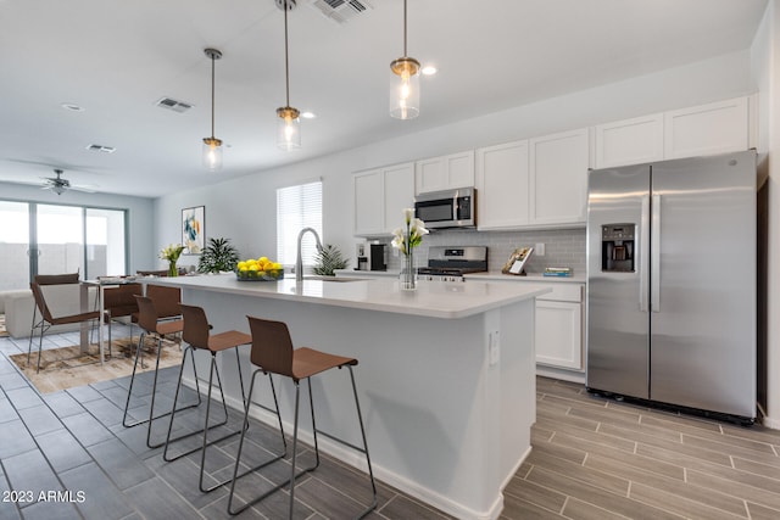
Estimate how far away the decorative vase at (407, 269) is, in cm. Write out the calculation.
Endpoints: (407, 253), (408, 291)
True span ≈ 20.3 cm
Span in pixels = √((408 − 407)² + (291 − 253)²) = 38 px
Focal length ≈ 380 px
Distance = focal length × true span ÷ span in pixels = 380 × 20.3 ÷ 38 = 203.0 cm
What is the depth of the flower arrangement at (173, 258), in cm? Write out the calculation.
Endpoints: (177, 244), (169, 276)
True span ≈ 34.4 cm
Span in pixels = √((177 − 169)² + (276 − 244)²) = 33 px
Distance = focal length × true span ÷ span in pixels = 380 × 34.4 ÷ 33 = 396.1 cm
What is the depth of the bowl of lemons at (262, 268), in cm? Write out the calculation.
Endpoints: (235, 269), (283, 268)
True span ≈ 33.4 cm
Span in pixels = √((283 − 235)² + (269 − 268)²) = 48 px
Distance = focal length × true span ÷ span in pixels = 380 × 33.4 ÷ 48 = 264.4 cm
